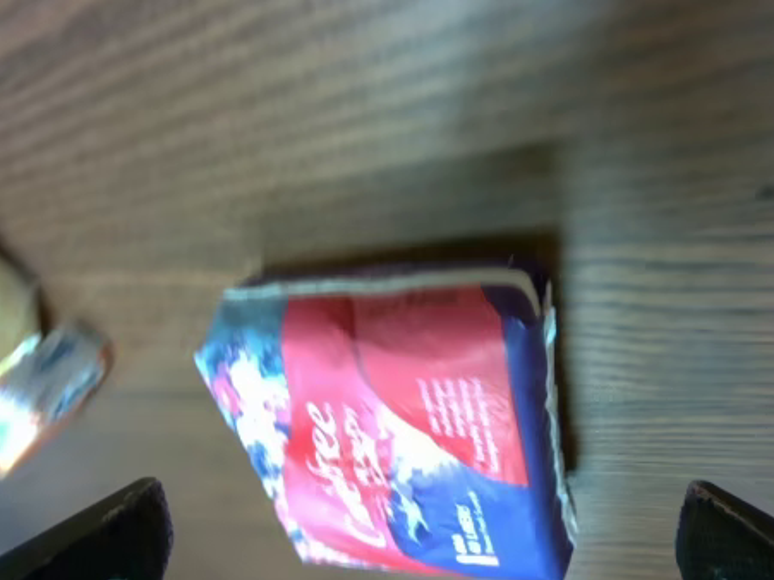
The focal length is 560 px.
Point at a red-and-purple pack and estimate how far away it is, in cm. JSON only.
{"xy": [374, 368], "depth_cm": 17.0}
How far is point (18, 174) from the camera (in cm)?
24.0
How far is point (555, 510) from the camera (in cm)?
18.9
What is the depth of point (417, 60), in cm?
17.0
